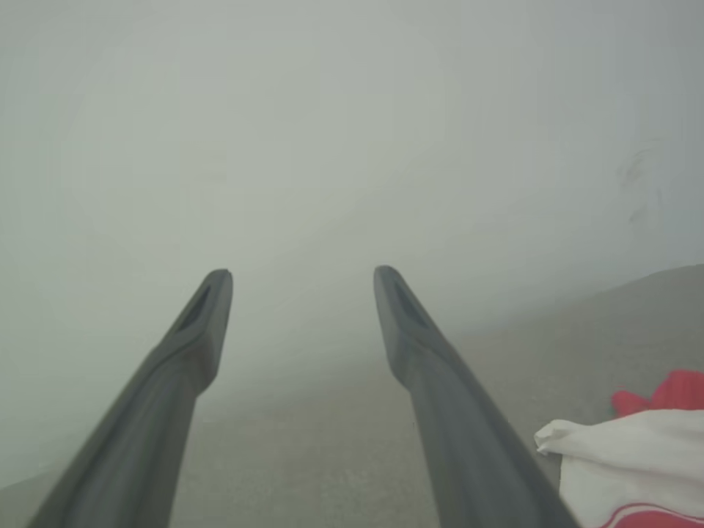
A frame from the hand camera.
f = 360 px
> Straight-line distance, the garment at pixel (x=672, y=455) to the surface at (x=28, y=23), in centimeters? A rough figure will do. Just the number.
77
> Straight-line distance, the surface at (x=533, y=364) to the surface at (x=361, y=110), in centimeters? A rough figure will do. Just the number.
40
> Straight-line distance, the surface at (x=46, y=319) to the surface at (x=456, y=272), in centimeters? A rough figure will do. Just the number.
67
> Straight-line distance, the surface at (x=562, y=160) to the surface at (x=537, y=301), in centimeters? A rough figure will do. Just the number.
26
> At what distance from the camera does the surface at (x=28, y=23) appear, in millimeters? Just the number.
386
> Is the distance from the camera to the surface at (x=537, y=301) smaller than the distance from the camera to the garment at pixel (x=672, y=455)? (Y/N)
N.
